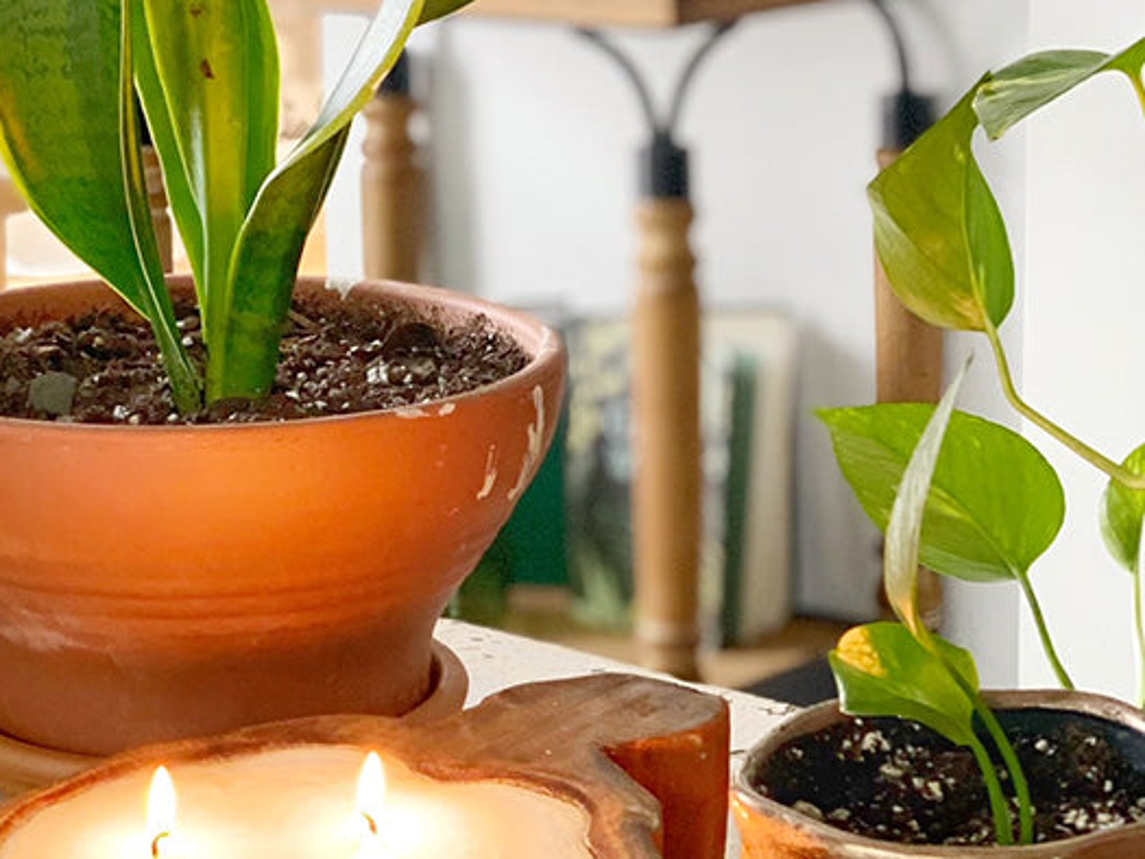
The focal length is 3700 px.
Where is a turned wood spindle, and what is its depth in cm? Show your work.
Position in the image: (668, 437)
Edge pixels: (664, 197), (668, 672)
Apparent size = √((668 - 664)² + (672 - 197)²) = 475 px
Physical size ≈ 24.7 cm
Depth = focal length · physical size / apparent size = 3700 · 24.7 / 475 = 192.4 cm
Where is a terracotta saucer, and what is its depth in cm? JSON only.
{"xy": [59, 764], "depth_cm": 100.9}
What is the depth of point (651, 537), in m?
1.969
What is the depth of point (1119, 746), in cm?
83.1
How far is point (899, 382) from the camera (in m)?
1.791
